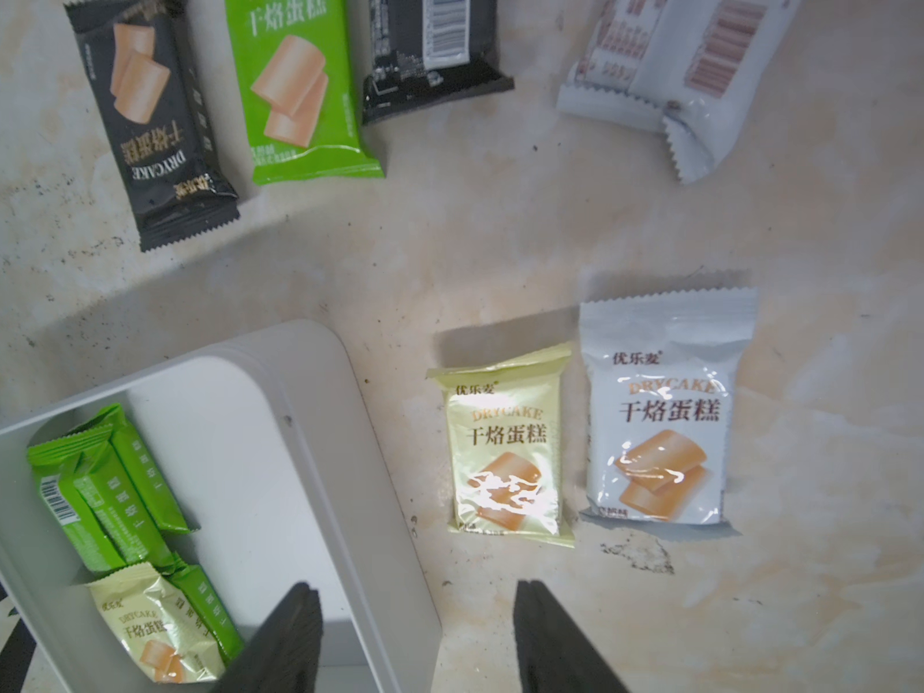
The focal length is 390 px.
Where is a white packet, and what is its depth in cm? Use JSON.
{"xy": [664, 345], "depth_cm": 13.5}
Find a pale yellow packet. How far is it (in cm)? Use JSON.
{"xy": [144, 607], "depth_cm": 20.4}
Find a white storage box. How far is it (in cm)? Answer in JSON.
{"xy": [248, 414], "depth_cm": 19.6}
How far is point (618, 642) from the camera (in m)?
0.183
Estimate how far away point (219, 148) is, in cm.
16.6
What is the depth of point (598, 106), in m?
0.127
